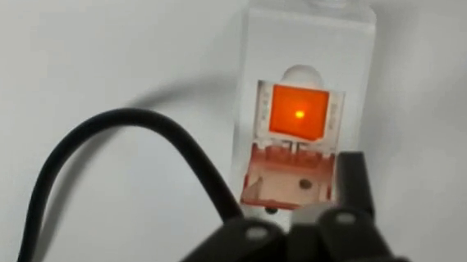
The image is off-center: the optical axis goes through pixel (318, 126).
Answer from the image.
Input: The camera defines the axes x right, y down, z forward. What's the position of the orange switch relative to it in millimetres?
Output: -8, -9, 238
